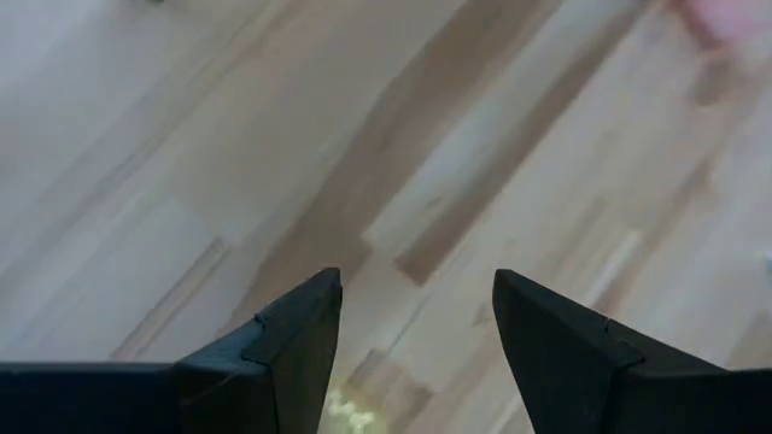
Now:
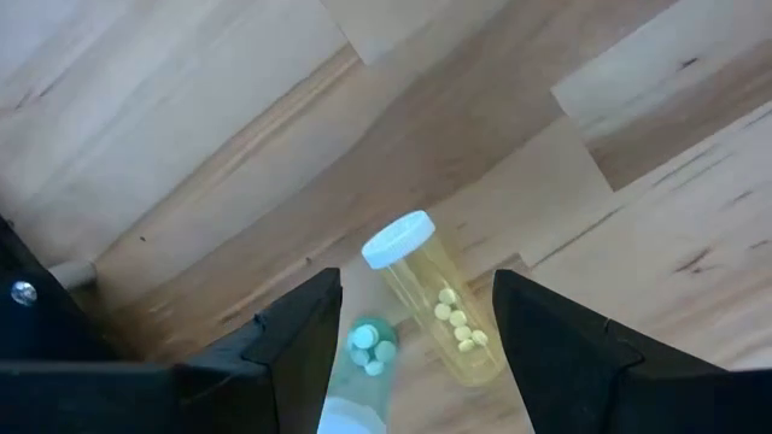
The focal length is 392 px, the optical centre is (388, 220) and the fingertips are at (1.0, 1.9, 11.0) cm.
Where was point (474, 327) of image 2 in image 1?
[363, 411]
